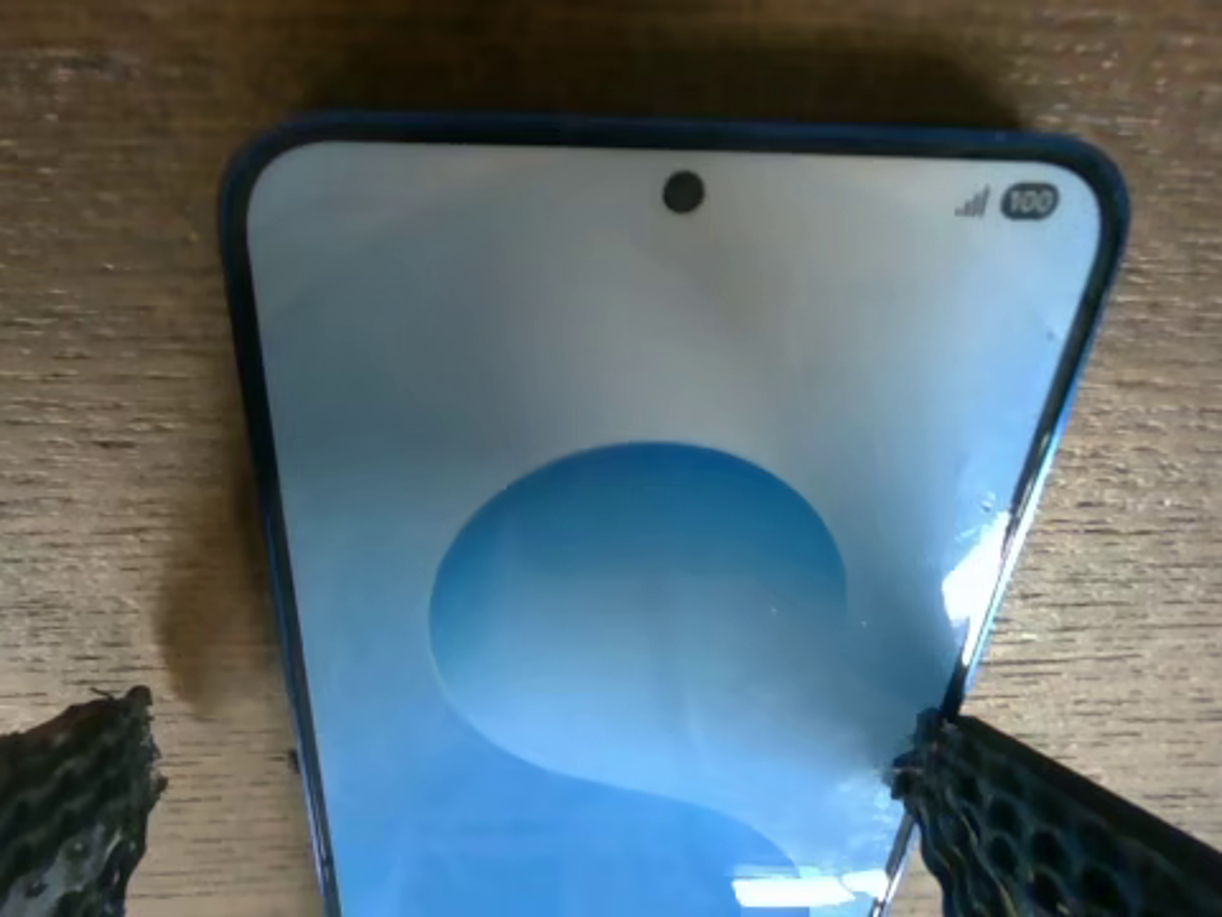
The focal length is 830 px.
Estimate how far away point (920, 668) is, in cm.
9.2
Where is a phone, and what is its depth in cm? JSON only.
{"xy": [663, 357], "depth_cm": 7.5}
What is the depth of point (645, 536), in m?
0.084
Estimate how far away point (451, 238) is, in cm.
6.9
